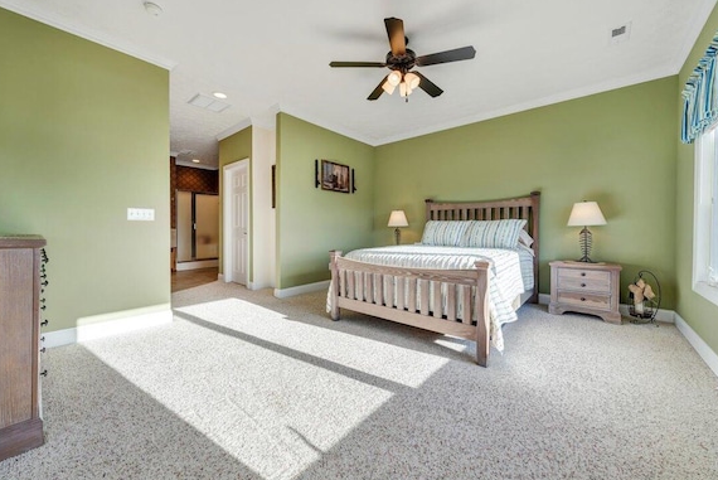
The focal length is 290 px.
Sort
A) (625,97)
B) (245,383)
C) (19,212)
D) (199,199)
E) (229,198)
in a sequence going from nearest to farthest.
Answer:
(245,383)
(19,212)
(625,97)
(229,198)
(199,199)

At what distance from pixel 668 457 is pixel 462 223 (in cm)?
292

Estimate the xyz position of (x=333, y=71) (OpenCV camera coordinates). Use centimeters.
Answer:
(-26, -178, 298)

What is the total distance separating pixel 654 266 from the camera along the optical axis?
2910mm

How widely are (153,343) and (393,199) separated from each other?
3897 millimetres

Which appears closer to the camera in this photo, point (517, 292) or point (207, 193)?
point (517, 292)

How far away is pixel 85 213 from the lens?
253 cm

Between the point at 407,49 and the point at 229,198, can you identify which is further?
the point at 229,198

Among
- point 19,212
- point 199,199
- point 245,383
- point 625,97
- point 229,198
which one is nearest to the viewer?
point 245,383

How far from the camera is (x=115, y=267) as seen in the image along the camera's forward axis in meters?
2.69

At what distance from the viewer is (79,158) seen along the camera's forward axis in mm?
2490

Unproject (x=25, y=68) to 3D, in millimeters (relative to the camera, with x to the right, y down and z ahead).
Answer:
(-2526, -1310, 2257)

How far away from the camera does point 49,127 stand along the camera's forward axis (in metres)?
2.35

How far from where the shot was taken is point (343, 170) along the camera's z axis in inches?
190

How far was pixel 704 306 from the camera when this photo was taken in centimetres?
205

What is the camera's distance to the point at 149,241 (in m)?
2.87

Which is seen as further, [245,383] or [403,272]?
[403,272]

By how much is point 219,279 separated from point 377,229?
10.2 feet

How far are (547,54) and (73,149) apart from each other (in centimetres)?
427

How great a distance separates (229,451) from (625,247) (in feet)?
13.1

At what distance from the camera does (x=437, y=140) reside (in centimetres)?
453

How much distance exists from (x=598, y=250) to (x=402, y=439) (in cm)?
328

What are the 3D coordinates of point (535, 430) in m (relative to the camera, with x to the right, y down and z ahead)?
(0.84, 0.89, 1.35)
